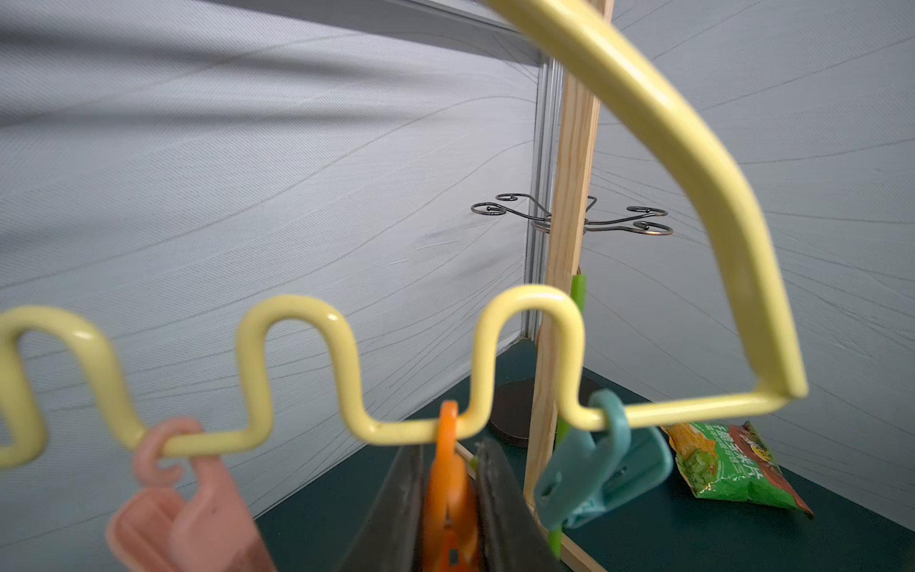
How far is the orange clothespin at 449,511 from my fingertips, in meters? 0.025 m
